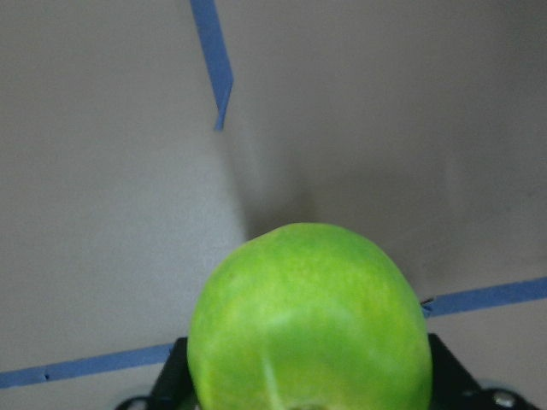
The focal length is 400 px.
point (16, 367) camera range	0.214 metres
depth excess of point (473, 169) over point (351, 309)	0.049 metres
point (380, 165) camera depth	0.166 metres
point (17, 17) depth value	0.172 metres
